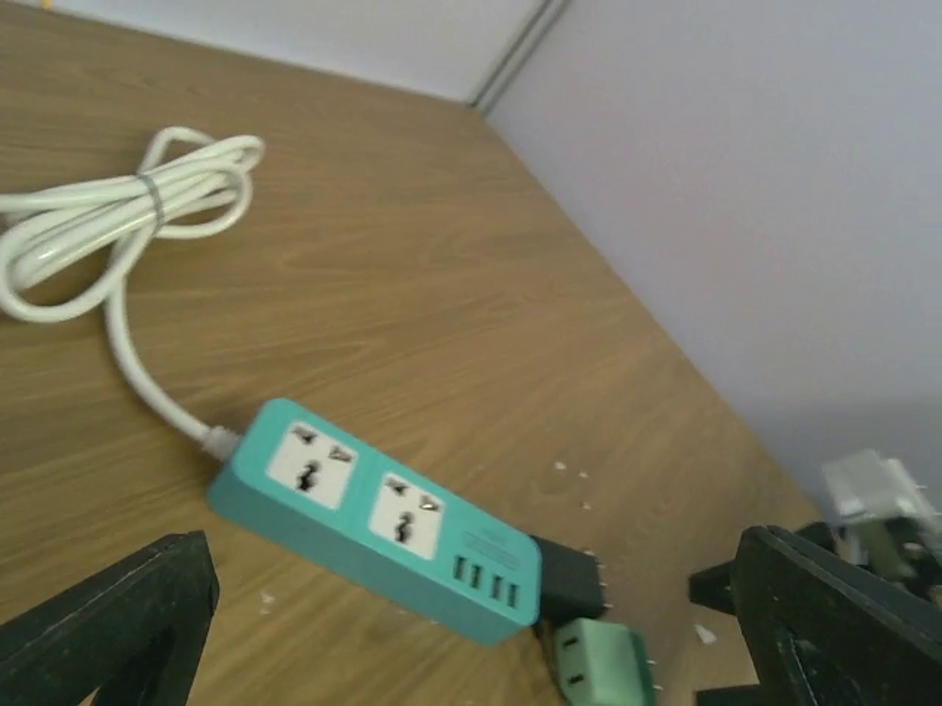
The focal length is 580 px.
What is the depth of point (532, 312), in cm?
52.1
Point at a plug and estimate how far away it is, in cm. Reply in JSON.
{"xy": [604, 669], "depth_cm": 28.5}
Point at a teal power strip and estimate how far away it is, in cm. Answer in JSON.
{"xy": [312, 489], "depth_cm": 24.4}
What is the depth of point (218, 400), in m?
0.277
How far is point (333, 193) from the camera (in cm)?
44.6
